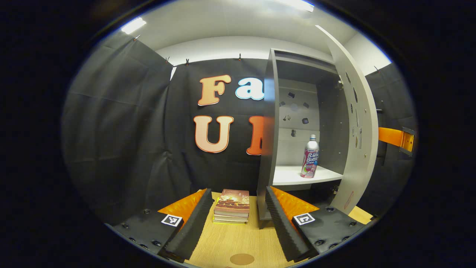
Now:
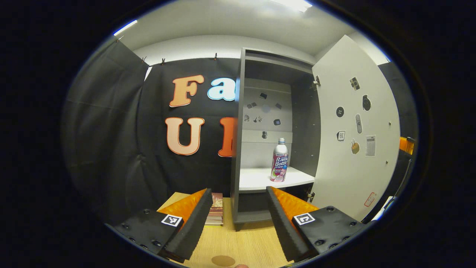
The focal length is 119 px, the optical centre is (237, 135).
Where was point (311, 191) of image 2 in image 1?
[337, 188]
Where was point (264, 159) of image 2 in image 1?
[293, 156]
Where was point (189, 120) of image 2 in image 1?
[218, 119]
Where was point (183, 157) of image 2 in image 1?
[211, 154]
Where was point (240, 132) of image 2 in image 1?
[277, 127]
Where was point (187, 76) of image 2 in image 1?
[213, 76]
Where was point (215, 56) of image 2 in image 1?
[240, 56]
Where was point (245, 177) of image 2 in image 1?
[277, 174]
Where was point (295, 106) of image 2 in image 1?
[321, 105]
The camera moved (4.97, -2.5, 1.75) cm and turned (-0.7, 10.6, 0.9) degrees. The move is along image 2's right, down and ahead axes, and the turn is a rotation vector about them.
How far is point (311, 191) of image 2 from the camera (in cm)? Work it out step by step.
In image 1: (337, 188)
Lens distortion: too large to triangulate
Depth by eye ≈ 42.6 cm
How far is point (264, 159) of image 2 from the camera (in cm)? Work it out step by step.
In image 1: (293, 156)
Lens distortion: too large to triangulate
Depth by eye ≈ 69.4 cm
